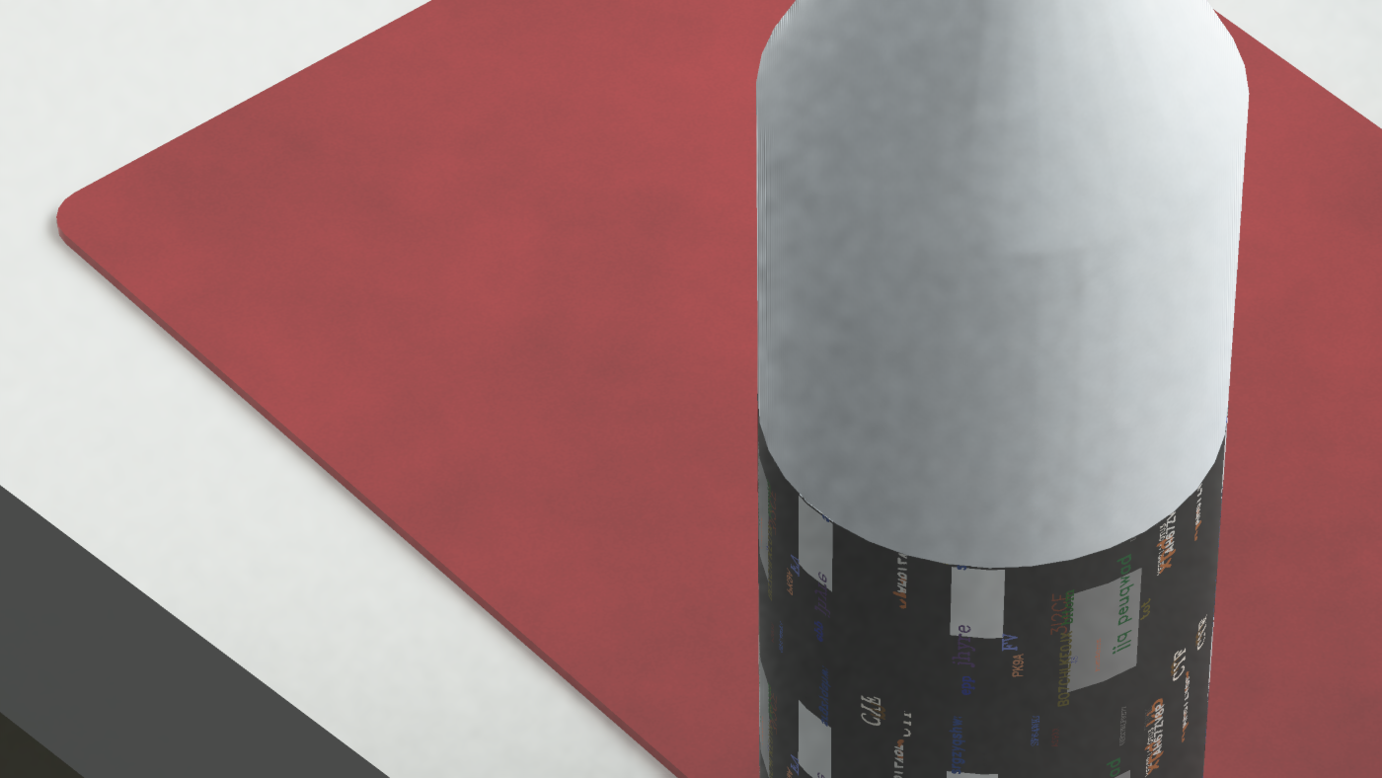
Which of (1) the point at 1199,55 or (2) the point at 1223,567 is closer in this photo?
(1) the point at 1199,55

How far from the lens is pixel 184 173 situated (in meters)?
1.442

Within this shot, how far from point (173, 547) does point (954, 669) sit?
265 mm

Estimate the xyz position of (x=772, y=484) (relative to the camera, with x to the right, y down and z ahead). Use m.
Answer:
(0.015, 0.018, 1.155)

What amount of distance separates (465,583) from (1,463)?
112mm

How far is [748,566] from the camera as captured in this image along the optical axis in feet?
4.420

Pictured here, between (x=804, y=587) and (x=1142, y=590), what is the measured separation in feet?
0.209

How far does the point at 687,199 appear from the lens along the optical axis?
143.3 cm

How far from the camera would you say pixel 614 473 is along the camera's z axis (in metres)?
1.368

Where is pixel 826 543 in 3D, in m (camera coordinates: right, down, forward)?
(0.025, 0.029, 1.143)

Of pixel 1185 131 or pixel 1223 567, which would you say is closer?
pixel 1185 131

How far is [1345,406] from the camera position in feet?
4.531

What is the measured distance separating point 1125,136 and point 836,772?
0.547 feet

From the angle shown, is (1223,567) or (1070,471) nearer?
(1070,471)

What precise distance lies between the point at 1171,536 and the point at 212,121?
0.382 metres

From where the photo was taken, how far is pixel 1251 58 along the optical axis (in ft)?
4.813

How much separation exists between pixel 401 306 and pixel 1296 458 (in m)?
0.206

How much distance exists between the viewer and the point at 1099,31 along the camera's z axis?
1.069 m

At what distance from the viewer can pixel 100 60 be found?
1.476 meters

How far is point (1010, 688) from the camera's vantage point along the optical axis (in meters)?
1.151

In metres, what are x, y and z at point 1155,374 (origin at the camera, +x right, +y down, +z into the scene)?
(0.083, -0.003, 1.108)
